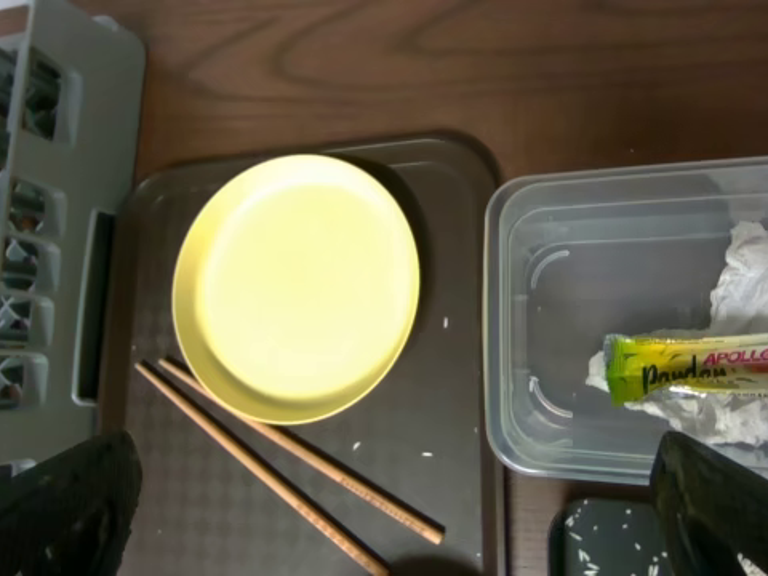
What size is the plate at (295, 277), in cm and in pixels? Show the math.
Real span ≈ 18.7 cm
Edge pixels: (296, 156), (296, 423)
Span in pixels = 423 - 156 = 267 px
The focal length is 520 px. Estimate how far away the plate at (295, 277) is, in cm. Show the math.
Depth = focal length · real span / span in pixels = 520 · 18.7 / 267 = 36.4 cm
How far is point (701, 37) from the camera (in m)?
0.325
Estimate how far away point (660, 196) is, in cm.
25.1
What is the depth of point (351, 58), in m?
0.396
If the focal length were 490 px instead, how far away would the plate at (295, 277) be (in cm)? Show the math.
Depth = focal length · real span / span in pixels = 490 · 18.7 / 267 = 34.3 cm
